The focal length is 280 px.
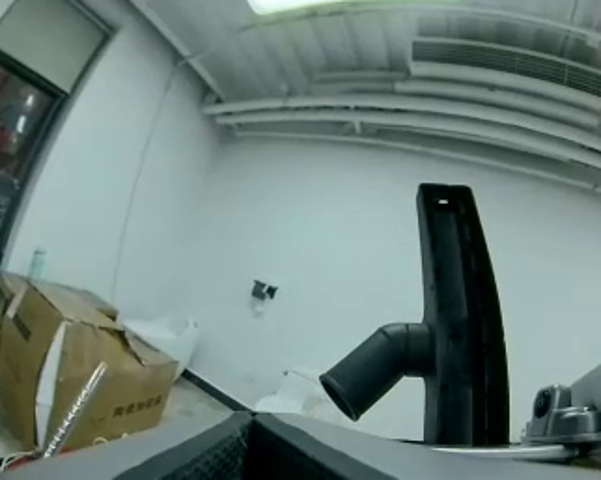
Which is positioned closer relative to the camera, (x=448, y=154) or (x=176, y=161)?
(x=448, y=154)

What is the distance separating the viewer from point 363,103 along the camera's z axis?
6.374 feet

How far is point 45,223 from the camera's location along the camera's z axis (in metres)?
1.435

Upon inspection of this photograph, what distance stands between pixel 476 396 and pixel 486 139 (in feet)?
7.753

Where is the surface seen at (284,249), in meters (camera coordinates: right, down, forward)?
(-0.128, 0.075, 2.318)

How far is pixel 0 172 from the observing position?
126.0 centimetres

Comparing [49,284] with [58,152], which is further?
[58,152]

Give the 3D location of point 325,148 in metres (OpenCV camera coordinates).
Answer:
(0.236, -0.823, 2.532)

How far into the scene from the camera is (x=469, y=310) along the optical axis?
17.2cm

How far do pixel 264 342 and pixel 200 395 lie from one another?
2.329 feet

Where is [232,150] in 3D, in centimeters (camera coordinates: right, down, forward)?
(-68.4, -94.4, 282.6)

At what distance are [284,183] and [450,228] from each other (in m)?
2.379

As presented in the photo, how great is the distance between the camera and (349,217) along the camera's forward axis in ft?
7.404

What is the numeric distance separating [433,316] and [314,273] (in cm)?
202.5

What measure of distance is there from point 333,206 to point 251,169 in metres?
0.914

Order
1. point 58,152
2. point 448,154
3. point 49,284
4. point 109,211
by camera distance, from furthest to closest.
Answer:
point 448,154 → point 109,211 → point 58,152 → point 49,284

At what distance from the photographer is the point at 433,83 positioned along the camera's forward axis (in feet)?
5.658

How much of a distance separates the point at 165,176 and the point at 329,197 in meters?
1.445

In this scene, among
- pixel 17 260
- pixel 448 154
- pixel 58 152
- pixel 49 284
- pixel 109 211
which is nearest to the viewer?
pixel 49 284

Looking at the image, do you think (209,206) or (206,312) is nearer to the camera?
(206,312)

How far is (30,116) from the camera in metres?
1.394

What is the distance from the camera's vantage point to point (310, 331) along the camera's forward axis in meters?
2.055

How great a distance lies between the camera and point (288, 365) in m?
2.014
